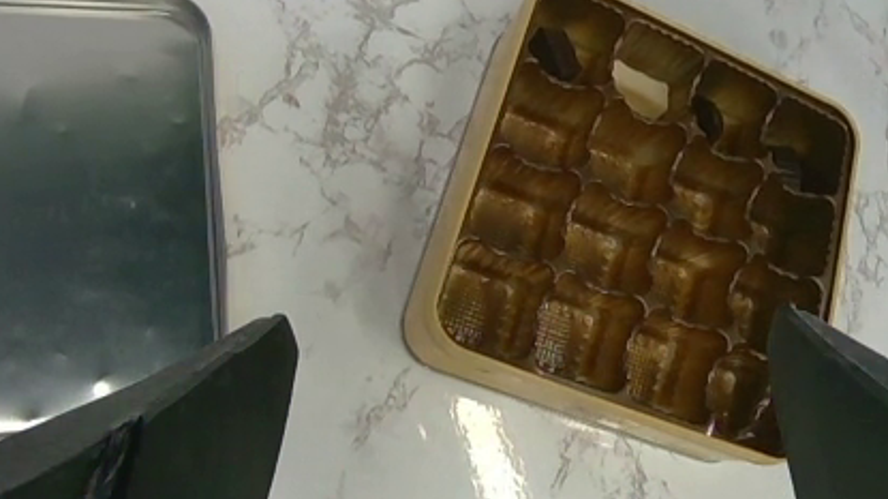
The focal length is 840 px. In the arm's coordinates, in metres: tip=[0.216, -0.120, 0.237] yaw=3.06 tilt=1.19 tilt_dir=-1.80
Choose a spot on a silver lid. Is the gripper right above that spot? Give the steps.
Silver lid: pixel (22, 215)
Where the gripper would land: (352, 418)
Error right in the picture ≈ -0.135 m
Error up in the picture ≈ 0.075 m
Picture right, in the arm's axes = (cos(yaw), sin(yaw)) = (cos(3.06), sin(3.06)) = (-0.997, 0.082)
Picture up, in the arm's axes = (-sin(yaw), cos(yaw)) = (-0.082, -0.997)
Move = error right × picture right + error up × picture up = -0.135 × (-0.997, 0.082) + 0.075 × (-0.082, -0.997) = (0.128, -0.086) m
Goal = tip + move = (0.216, -0.120) + (0.128, -0.086) = (0.344, -0.206) m
Length of the move = √(0.128² + (-0.086)²) = 0.154 m
Lined up (within 0.02 m)? 0.154 ≥ 0.02, so no
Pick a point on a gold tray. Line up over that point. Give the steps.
Gold tray: pixel (593, 236)
Where the gripper would land: (352, 418)
Error right in the picture ≈ 0.103 m
Error up in the picture ≈ 0.084 m
Picture right, in the arm's axes = (cos(yaw), sin(yaw)) = (cos(3.06), sin(3.06)) = (-0.997, 0.082)
Picture up, in the arm's axes = (-sin(yaw), cos(yaw)) = (-0.082, -0.997)
Move = error right × picture right + error up × picture up = 0.103 × (-0.997, 0.082) + 0.084 × (-0.082, -0.997) = (-0.110, -0.075) m
Goal = tip + move = (0.216, -0.120) + (-0.110, -0.075) = (0.106, -0.195) m
Length of the move = √((-0.110)² + (-0.075)²) = 0.133 m
Lined up before moving (within 0.02 m)? 0.133 ≥ 0.02, so no
